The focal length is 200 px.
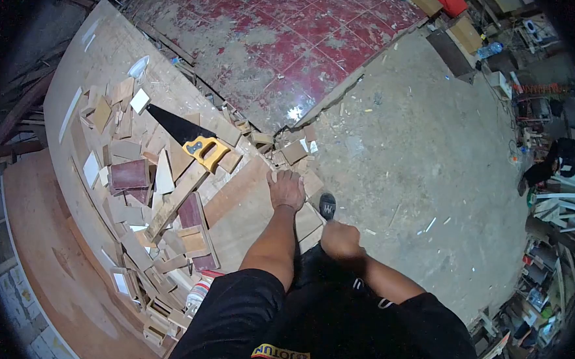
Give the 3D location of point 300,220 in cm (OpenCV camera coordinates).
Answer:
(4.0, 12.9, 62.3)

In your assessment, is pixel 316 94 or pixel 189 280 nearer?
pixel 189 280

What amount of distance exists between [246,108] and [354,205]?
99.5 cm

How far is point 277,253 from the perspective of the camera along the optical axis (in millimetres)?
334

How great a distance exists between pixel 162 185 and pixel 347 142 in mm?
1128

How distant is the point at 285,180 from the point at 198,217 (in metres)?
0.323

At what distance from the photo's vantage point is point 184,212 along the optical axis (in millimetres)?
628

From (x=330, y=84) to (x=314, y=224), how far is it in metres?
0.916

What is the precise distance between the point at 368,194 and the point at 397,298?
109.4cm

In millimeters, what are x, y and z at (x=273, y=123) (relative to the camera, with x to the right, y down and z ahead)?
(-85, -344, 1203)

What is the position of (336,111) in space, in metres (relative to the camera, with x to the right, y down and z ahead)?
(0.327, -0.461, 1.283)

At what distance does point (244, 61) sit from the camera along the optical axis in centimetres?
113.4

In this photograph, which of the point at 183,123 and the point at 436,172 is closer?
the point at 183,123

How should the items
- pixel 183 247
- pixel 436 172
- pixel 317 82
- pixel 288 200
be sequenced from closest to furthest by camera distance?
1. pixel 288 200
2. pixel 183 247
3. pixel 317 82
4. pixel 436 172

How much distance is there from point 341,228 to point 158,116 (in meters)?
0.733

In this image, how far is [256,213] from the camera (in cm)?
62.3

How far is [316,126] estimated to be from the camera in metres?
1.292

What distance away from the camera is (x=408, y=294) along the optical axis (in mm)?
329

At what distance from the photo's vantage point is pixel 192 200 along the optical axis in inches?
24.57

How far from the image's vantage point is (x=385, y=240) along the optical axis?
4.640ft

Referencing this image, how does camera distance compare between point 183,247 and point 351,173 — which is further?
point 351,173

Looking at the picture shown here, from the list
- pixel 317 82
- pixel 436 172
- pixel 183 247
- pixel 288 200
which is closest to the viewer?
pixel 288 200

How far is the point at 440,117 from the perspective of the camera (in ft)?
3.992
